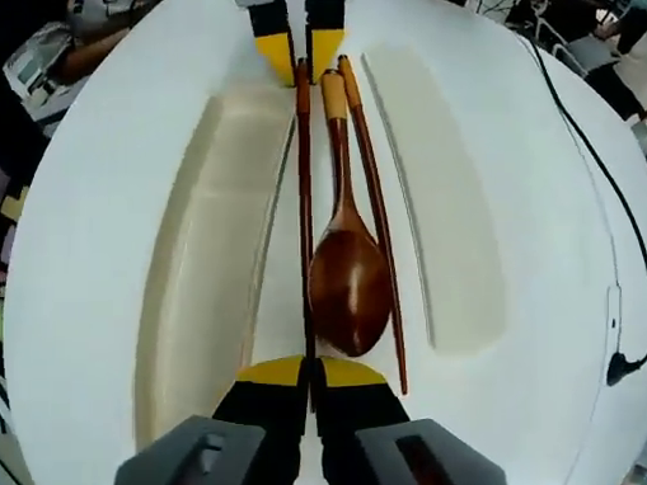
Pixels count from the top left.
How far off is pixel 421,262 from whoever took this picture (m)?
~0.139 metres
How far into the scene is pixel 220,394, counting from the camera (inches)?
~4.4 inches
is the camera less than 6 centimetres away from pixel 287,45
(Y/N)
N
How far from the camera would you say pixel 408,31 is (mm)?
~209 millimetres
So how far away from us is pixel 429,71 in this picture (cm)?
~18.8 centimetres
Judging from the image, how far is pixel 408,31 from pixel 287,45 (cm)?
~17.4 centimetres
